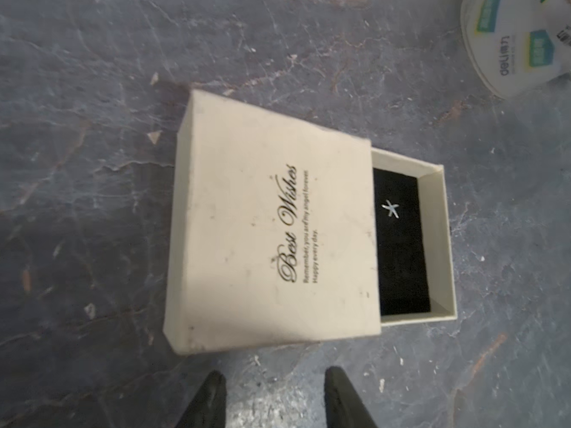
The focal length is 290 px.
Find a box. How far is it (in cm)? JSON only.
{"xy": [274, 256], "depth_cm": 9.9}
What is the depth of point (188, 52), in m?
0.132
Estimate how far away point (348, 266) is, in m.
0.113
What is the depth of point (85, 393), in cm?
9.8
